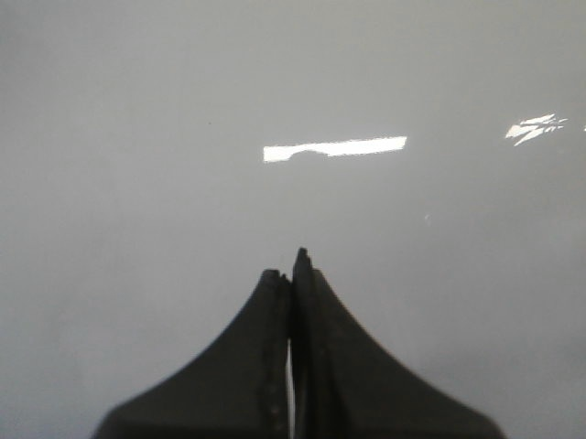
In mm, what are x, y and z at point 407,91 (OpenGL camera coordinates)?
(98, 94, -389)

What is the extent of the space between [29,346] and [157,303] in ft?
0.34

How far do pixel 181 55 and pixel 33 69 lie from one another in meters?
0.12

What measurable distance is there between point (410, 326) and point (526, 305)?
106mm

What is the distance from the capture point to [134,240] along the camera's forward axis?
362mm

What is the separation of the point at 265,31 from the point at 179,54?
0.07m

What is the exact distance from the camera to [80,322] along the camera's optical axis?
0.36m

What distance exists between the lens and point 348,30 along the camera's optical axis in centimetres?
38.3

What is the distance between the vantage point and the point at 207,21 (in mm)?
370

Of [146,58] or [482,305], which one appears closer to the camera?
[146,58]

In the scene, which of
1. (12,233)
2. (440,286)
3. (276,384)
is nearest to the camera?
(276,384)

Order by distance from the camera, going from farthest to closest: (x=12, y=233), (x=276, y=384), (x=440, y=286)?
(x=440, y=286) → (x=12, y=233) → (x=276, y=384)

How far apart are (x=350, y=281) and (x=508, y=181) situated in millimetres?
165

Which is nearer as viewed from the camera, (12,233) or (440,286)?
(12,233)

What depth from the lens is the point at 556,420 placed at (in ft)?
1.32

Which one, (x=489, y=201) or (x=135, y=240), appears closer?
(x=135, y=240)

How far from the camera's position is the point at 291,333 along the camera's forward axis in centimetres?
11.2

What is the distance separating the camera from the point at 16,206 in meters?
0.35

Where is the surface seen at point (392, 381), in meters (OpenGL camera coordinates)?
(0.015, -0.028, -0.069)

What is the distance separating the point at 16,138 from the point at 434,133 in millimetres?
340

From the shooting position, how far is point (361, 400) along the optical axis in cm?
6.2

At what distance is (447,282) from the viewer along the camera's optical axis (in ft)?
1.28

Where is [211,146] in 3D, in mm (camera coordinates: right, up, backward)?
(-67, 43, -370)
